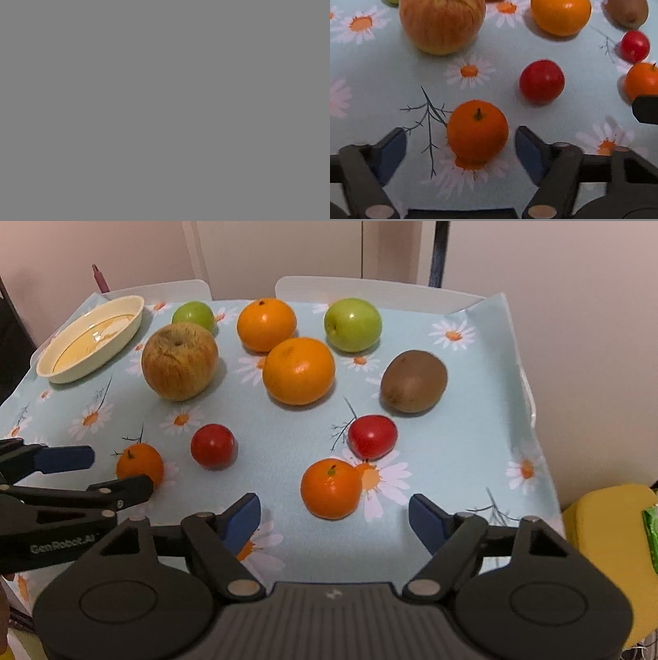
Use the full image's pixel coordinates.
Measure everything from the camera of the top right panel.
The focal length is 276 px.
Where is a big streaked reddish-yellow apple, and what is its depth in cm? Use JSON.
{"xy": [442, 12], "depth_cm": 19.3}
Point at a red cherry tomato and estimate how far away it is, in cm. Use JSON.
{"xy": [541, 80], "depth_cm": 18.5}
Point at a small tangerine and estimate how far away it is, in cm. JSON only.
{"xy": [477, 133], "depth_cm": 14.7}
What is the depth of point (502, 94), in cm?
20.6
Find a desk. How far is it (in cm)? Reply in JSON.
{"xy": [374, 95], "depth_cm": 20.9}
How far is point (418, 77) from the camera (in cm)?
22.0
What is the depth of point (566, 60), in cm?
23.1
